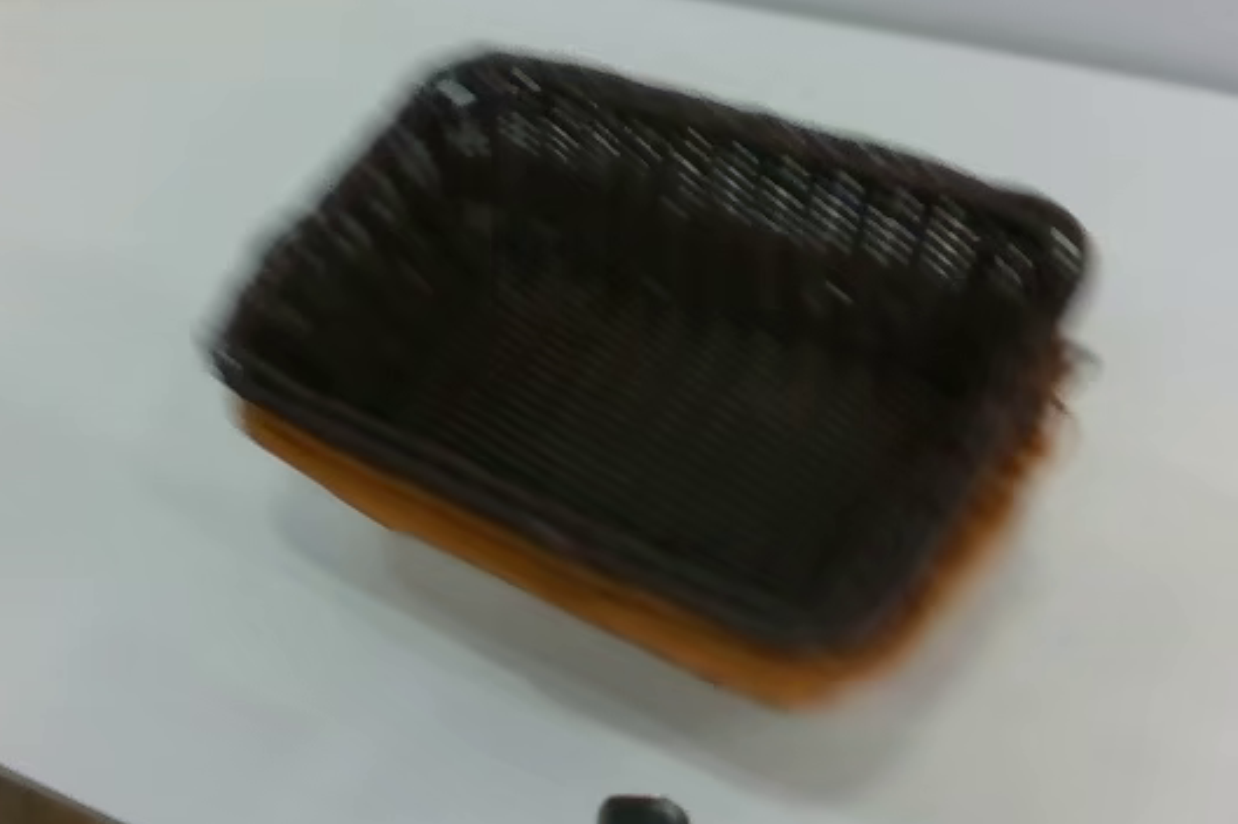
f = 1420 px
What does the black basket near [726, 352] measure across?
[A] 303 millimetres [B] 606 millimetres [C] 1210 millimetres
A
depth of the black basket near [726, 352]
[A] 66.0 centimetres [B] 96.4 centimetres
A
